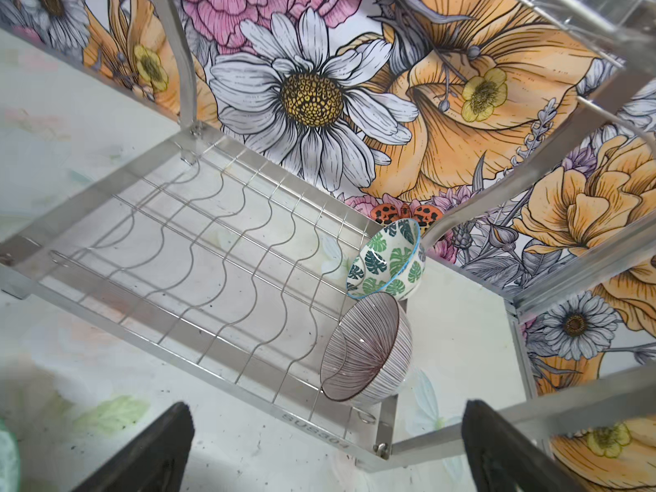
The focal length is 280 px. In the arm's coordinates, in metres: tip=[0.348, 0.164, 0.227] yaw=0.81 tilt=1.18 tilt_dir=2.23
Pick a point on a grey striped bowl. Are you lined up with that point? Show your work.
Grey striped bowl: pixel (370, 346)
Spot straight below the gripper: (239, 469)
Offset right in the picture ≈ 0.117 m
Offset up in the picture ≈ 0.105 m
Picture right, in the arm's axes = (cos(yaw), sin(yaw)) = (cos(0.81), sin(0.81)) = (0.689, 0.724)
Picture up, in the arm's axes = (-sin(yaw), cos(yaw)) = (-0.724, 0.689)
Move = offset right × picture right + offset up × picture up = 0.117 × (0.689, 0.724) + 0.105 × (-0.724, 0.689) = (0.005, 0.157) m
Goal = tip + move = (0.348, 0.164) + (0.005, 0.157) = (0.353, 0.321) m
Length of the move = √(0.005² + 0.157²) = 0.157 m
Lined up (within 0.02 m)? 0.157 ≥ 0.02, so no
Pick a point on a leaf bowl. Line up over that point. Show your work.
Leaf bowl: pixel (394, 242)
Spot straight below the gripper: (239, 469)
Offset right in the picture ≈ 0.161 m
Offset up in the picture ≈ 0.246 m
Picture right, in the arm's axes = (cos(yaw), sin(yaw)) = (cos(0.81), sin(0.81)) = (0.689, 0.724)
Picture up, in the arm's axes = (-sin(yaw), cos(yaw)) = (-0.724, 0.689)
Move = offset right × picture right + offset up × picture up = 0.161 × (0.689, 0.724) + 0.246 × (-0.724, 0.689) = (-0.067, 0.286) m
Goal = tip + move = (0.348, 0.164) + (-0.067, 0.286) = (0.281, 0.450) m
Length of the move = √((-0.067)² + 0.286²) = 0.294 m
Lined up before moving (within 0.02 m)? 0.294 ≥ 0.02, so no
